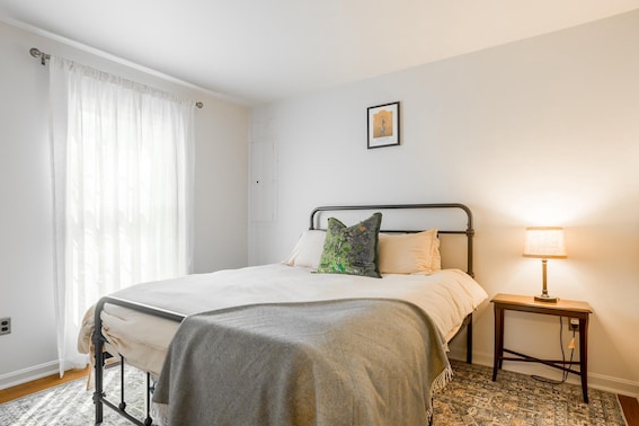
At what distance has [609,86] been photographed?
2.49m

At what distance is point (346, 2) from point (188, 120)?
1.99 meters

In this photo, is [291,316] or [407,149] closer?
[291,316]

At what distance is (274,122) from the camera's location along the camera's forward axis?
4.16 m

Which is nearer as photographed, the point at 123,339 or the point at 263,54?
the point at 123,339

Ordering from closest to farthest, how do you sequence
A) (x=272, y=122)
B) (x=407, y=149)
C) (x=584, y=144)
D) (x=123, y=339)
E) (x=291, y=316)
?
(x=291, y=316), (x=123, y=339), (x=584, y=144), (x=407, y=149), (x=272, y=122)

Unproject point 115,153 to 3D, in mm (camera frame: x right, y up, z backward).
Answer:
(-1689, 487, -2881)

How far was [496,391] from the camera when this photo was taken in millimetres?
2354

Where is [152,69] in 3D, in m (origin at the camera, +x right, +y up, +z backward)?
(-1.52, 1.31, -3.21)

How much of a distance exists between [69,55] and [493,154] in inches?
134

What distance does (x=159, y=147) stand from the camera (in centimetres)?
326

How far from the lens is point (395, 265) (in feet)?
8.83

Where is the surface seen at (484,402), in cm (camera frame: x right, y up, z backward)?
(101, -118, -219)

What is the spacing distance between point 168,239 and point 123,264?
1.58 feet

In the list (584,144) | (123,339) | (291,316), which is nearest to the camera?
(291,316)

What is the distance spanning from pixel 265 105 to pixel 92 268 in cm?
257

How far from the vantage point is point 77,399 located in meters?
2.16

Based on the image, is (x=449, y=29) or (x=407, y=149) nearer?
(x=449, y=29)

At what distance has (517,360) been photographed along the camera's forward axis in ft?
8.39

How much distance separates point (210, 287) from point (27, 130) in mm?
1837

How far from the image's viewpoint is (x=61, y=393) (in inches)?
87.9

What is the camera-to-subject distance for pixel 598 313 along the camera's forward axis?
2.50m

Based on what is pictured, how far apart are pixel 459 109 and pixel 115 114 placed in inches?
113
